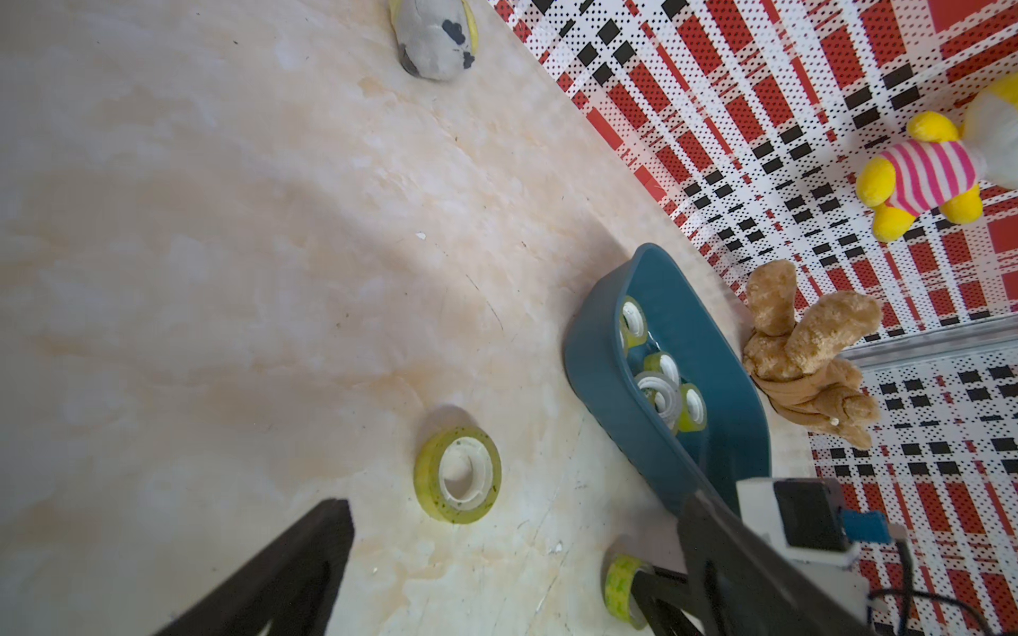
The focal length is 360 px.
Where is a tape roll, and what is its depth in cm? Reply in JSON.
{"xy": [457, 469], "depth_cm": 21.4}
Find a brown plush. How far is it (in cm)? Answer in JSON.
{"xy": [811, 382], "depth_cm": 51.8}
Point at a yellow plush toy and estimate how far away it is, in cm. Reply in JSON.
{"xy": [928, 173], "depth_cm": 38.8}
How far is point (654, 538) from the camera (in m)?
0.312
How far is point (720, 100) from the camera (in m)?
0.471
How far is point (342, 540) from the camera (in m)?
0.110
